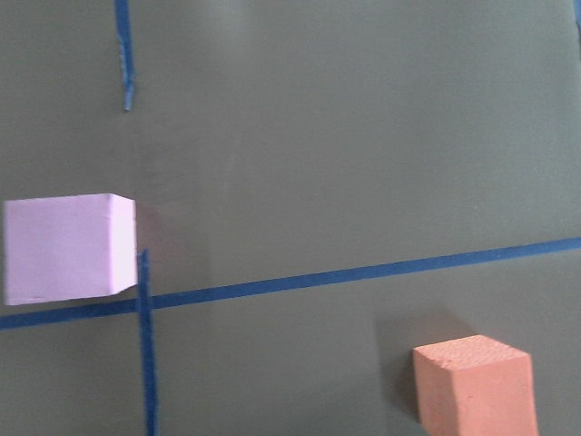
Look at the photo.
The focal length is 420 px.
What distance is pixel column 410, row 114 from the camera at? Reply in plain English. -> It's about 349 mm away.
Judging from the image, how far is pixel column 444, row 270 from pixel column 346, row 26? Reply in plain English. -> Close to 215 mm.
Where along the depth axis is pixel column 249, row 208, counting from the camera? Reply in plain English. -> About 325 mm.
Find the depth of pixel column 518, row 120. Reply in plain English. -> Around 364 mm.
